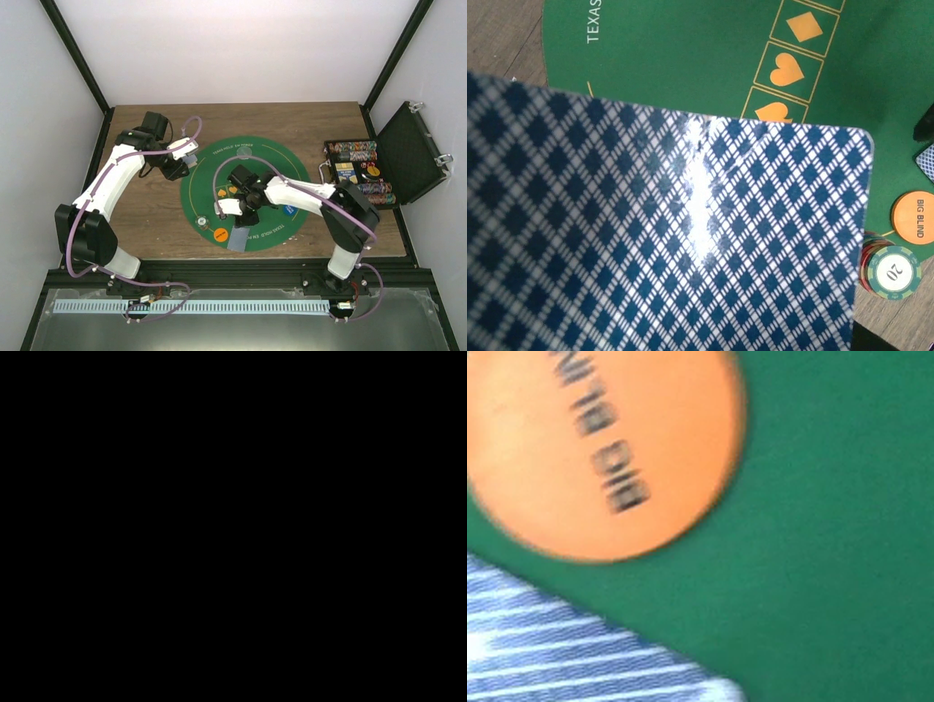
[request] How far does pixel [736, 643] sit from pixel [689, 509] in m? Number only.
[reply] 0.025
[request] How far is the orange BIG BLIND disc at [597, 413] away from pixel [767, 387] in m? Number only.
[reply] 0.029
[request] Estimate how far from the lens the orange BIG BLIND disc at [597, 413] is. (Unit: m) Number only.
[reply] 0.120
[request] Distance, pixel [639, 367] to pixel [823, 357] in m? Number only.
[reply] 0.031
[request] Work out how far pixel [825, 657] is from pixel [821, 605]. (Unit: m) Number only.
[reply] 0.009
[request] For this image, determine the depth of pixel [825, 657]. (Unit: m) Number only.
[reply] 0.122
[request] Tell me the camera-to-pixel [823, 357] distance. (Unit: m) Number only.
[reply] 0.122
